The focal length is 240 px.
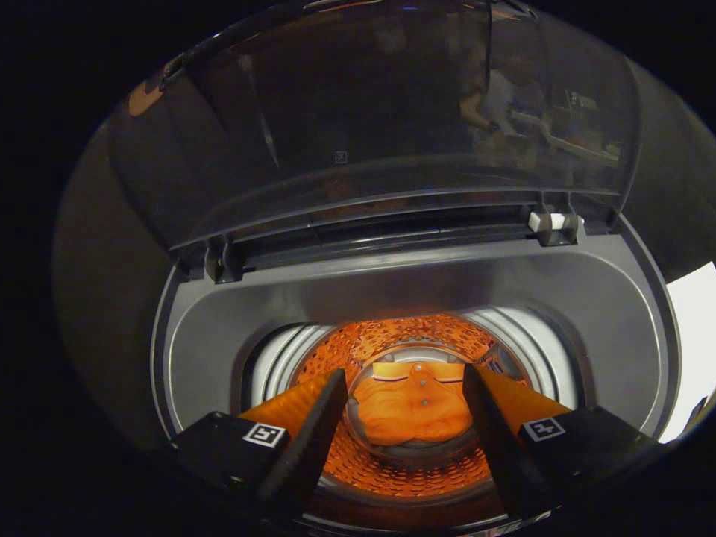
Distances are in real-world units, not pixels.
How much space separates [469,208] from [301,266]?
0.112 metres

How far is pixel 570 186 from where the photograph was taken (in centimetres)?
10.1

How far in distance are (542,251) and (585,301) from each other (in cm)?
6.4

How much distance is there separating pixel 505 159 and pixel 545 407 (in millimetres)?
148

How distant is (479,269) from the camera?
13.2cm

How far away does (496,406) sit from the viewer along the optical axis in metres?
0.082

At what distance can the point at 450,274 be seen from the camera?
0.452 ft

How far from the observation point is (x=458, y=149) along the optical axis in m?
0.105

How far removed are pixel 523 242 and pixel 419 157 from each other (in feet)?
0.277

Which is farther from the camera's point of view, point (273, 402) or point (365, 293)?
point (365, 293)

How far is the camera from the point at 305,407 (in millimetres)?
102

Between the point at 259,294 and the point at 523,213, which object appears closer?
the point at 523,213

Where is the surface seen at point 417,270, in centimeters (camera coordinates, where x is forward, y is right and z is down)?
(13.6, 3.3, 0.1)

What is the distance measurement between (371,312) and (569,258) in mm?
145

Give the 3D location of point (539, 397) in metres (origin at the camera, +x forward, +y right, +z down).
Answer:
(0.078, 0.085, 0.073)

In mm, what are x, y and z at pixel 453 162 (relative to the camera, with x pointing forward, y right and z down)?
(111, 48, -66)

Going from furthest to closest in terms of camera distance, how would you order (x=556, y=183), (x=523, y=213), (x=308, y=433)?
1. (x=523, y=213)
2. (x=556, y=183)
3. (x=308, y=433)

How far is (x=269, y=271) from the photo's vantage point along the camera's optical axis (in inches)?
6.15

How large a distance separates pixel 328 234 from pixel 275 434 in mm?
130

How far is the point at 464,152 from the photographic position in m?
0.106

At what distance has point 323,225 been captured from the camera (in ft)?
0.491

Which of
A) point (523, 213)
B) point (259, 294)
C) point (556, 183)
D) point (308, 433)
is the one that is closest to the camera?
point (308, 433)

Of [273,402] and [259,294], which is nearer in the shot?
[273,402]
